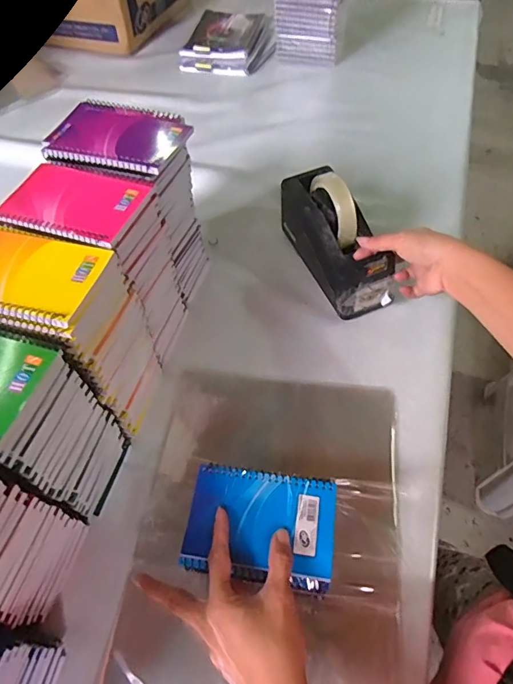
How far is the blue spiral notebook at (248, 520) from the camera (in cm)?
40.0
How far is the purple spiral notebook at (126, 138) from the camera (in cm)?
47.0
